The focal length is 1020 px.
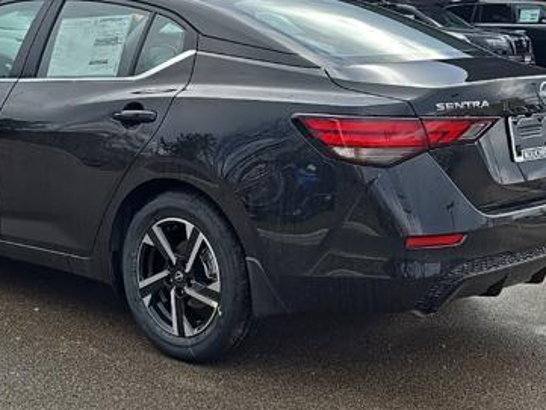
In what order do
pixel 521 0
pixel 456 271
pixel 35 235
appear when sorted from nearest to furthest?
pixel 456 271, pixel 35 235, pixel 521 0

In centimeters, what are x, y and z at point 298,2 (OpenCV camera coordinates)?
(12, -96, 483)

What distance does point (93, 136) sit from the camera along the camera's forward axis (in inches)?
174

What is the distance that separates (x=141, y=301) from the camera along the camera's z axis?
4406 millimetres

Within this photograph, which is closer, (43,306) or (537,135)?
(537,135)

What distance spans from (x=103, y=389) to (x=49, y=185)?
107 centimetres

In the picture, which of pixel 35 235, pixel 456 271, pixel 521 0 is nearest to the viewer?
pixel 456 271

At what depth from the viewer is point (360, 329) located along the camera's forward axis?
4.86m

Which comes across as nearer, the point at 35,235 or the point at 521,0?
the point at 35,235

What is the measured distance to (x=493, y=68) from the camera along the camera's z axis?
4308 millimetres

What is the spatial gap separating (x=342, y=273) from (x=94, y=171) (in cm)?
124

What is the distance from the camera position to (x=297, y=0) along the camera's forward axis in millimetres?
4858

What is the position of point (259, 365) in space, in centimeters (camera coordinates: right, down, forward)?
(-6, 67, 433)

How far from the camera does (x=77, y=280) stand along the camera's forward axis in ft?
18.1

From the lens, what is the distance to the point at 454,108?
3.82 meters

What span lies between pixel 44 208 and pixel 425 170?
184 centimetres

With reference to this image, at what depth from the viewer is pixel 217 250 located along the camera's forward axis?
408cm

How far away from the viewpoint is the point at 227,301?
4.08 m

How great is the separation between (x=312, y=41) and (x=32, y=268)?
237cm

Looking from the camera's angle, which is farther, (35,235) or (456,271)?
(35,235)

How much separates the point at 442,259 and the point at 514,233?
371mm

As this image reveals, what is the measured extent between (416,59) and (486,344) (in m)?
1.33

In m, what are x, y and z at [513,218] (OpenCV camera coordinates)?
(0.91, 0.05, 3.98)
